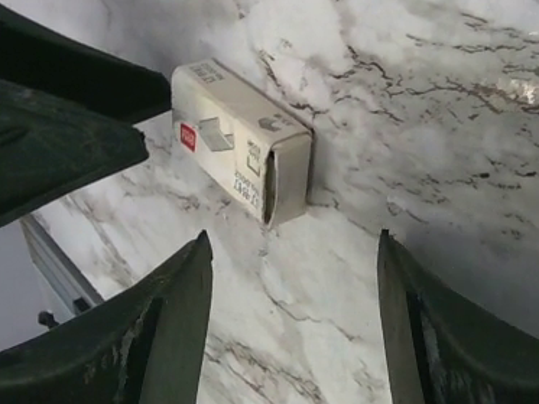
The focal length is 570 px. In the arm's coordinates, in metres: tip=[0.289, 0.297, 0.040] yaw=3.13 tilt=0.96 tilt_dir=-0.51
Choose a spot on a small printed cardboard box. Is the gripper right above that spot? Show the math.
Small printed cardboard box: pixel (244, 140)
Going straight down, the gripper lands at: (362, 222)
Offset right in the image ≈ -0.032 m
Offset up in the image ≈ 0.020 m
Image right, in the arm's axes = (cos(yaw), sin(yaw)) = (cos(3.13), sin(3.13)) = (-1.000, 0.012)
Image up, in the arm's axes = (-sin(yaw), cos(yaw)) = (-0.012, -1.000)
Move = offset right * image right + offset up * image up = -0.032 * (-1.000, 0.012) + 0.020 * (-0.012, -1.000) = (0.032, -0.020) m
Goal = tip + move = (0.289, 0.297) + (0.032, -0.020) = (0.321, 0.277) m
Length of the move = sqrt(0.032^2 + (-0.020)^2) = 0.038 m
Lined up (within 0.02 m)? 0.038 >= 0.02, so no
